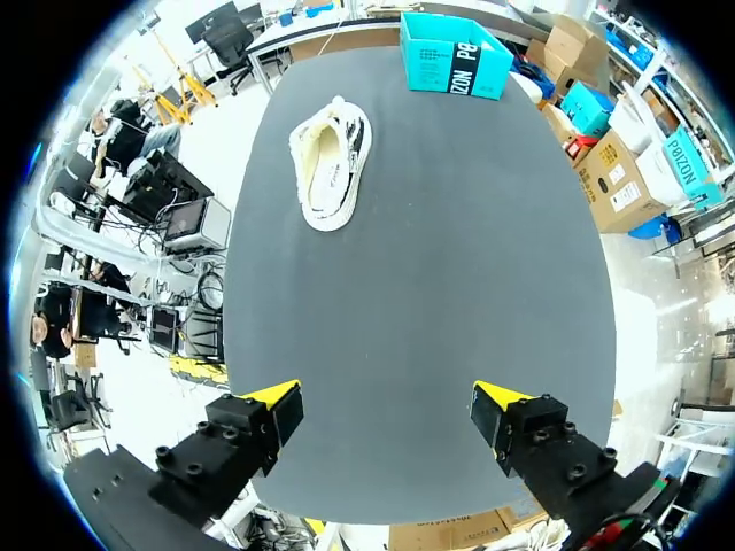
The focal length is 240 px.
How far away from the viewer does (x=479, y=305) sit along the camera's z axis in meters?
0.318

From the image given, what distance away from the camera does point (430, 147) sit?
1.222 feet

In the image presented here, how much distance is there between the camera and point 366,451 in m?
0.285

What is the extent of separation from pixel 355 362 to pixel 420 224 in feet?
0.710

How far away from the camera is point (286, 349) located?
12.50 inches

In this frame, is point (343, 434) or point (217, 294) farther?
point (217, 294)

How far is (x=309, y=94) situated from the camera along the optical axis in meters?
0.425

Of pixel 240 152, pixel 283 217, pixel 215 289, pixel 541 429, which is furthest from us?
pixel 240 152

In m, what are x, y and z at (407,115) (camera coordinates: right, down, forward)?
(0.048, -0.358, 0.392)

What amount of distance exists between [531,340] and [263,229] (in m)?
0.455

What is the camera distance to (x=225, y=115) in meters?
1.530

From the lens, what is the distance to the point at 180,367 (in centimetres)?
100.0

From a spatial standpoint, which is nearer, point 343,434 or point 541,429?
point 541,429

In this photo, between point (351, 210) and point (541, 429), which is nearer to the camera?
point (541, 429)

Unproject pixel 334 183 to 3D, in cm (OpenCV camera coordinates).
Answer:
(-7.2, -16.3, 33.0)

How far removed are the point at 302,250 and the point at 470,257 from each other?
247 millimetres

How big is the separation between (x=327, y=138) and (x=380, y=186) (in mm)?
122

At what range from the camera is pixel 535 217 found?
13.43 inches

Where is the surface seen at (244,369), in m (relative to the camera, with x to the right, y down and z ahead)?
(-0.213, 0.118, 0.314)

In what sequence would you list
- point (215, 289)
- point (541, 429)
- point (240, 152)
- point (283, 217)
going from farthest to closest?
point (240, 152) → point (215, 289) → point (283, 217) → point (541, 429)

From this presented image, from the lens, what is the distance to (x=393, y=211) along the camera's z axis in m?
0.349

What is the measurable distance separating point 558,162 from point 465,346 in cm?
45.2

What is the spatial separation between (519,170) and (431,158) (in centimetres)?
17.4
